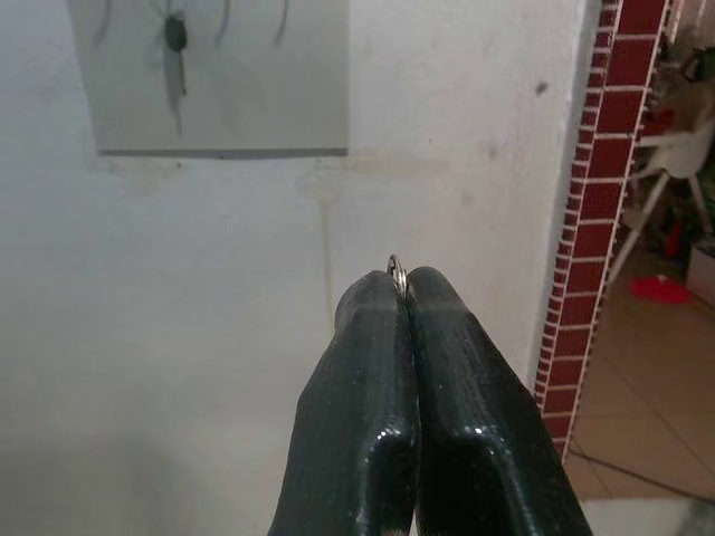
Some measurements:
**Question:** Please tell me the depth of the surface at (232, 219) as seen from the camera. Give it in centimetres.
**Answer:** The depth is 56 centimeters.

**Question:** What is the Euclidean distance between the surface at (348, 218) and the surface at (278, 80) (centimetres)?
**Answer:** Best guess: 18 centimeters.

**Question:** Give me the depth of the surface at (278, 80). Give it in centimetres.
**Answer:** The depth is 50 centimeters.

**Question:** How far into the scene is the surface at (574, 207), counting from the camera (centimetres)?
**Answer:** Somewhere near 55 centimeters.

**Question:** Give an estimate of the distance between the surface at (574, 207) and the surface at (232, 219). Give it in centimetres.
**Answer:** It comes to 42 centimeters.

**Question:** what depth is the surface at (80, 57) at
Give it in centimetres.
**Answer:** Looks like 48 centimeters.

